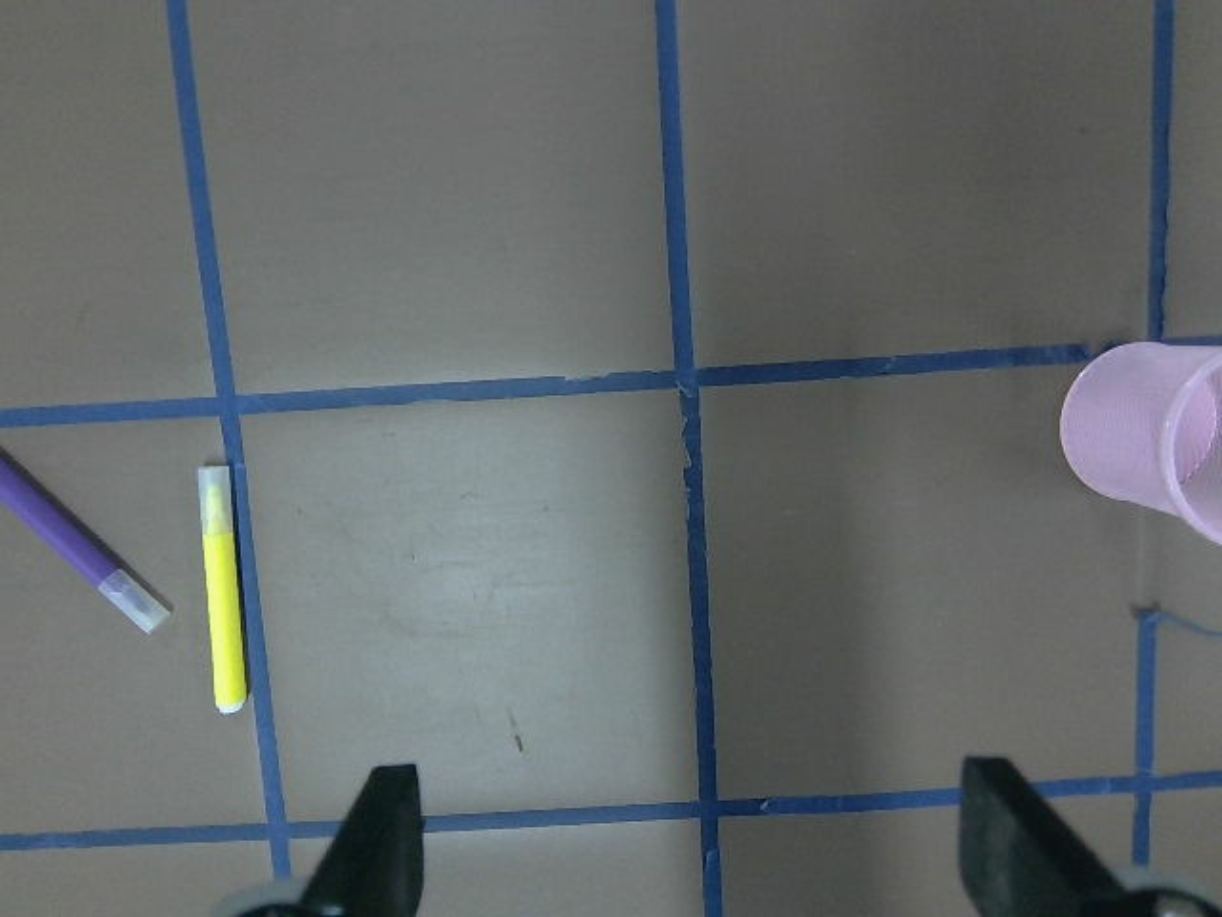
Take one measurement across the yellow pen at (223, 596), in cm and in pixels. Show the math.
Actual span ~ 13.3 cm
Endpoints: (213, 466), (232, 712)
Span in pixels = sqrt((232 - 213)**2 + (712 - 466)**2) = 247 px
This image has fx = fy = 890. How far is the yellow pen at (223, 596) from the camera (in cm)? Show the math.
Distance = focal length * actual span / span in pixels = 890 * 13.3 / 247 = 47.9 cm
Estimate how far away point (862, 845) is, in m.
0.49
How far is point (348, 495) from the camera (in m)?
0.47
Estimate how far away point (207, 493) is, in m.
0.46
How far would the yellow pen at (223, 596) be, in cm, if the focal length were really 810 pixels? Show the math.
Distance = focal length * actual span / span in pixels = 810 * 13.3 / 247 = 43.6 cm
